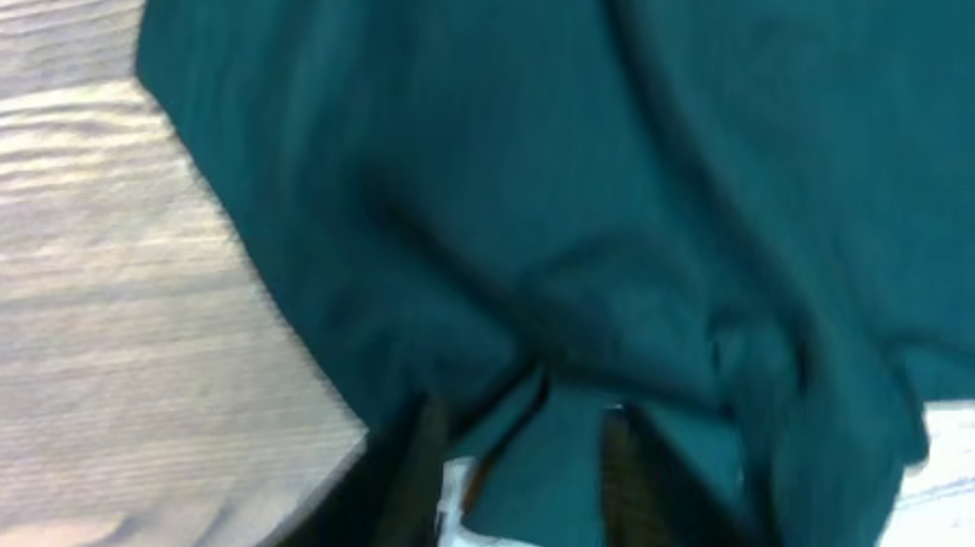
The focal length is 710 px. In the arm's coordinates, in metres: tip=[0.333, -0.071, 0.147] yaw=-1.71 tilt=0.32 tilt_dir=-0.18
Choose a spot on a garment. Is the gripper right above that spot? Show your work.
Garment: at (686, 89)
Going straight down, the gripper lands at: (519, 212)
Error right in the picture ≈ 0.058 m
Error up in the picture ≈ 0.043 m
Picture right, in the arm's axes = (cos(yaw), sin(yaw)) = (cos(-1.71), sin(-1.71)) = (-0.139, -0.990)
Picture up, in the arm's axes = (-sin(yaw), cos(yaw)) = (0.990, -0.139)
Move = error right × picture right + error up × picture up = 0.058 × (-0.139, -0.990) + 0.043 × (0.990, -0.139) = (0.035, -0.063) m
Target = tip + move = (0.333, -0.071) + (0.035, -0.063) = (0.368, -0.134) m
Length of the move = √(0.035² + (-0.063)²) = 0.072 m
Lined up (within 0.02 m)? 0.072 ≥ 0.02, so no
